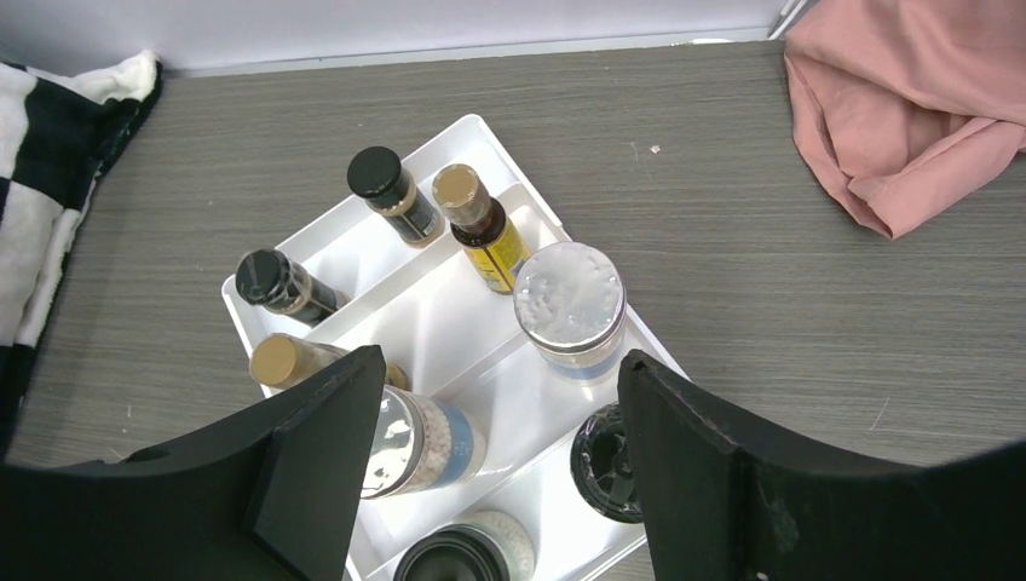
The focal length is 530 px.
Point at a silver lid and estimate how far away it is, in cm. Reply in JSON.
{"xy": [568, 291], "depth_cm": 26.6}
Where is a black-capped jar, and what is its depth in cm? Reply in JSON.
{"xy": [382, 182], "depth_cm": 36.4}
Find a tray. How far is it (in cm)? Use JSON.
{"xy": [421, 311], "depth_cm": 44.4}
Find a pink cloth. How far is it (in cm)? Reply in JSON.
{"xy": [906, 67], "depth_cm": 35.9}
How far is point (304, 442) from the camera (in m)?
0.096
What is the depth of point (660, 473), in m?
0.109
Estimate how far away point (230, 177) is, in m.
0.533
